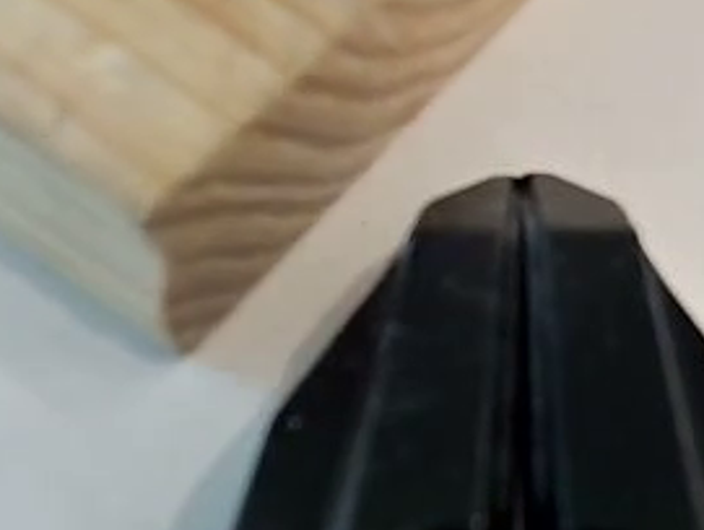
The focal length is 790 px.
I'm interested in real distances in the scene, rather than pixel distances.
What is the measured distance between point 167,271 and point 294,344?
1.7 centimetres

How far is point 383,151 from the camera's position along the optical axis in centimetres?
10.3

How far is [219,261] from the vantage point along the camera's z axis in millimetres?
88

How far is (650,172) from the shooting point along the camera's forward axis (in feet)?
0.332

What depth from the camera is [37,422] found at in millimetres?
91

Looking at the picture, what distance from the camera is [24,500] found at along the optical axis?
0.088m

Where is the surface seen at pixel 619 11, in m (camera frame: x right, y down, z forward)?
(0.041, -0.039, 0.115)

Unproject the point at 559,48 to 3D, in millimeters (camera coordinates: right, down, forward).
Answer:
(30, -32, 111)

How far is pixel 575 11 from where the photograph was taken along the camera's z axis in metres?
0.115

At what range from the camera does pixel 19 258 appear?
3.92 inches

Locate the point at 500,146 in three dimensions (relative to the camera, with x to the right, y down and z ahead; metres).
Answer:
(0.020, -0.016, 0.103)

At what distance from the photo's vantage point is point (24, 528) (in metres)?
0.087

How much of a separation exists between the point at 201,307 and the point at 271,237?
0.011 meters

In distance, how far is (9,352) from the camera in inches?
3.70
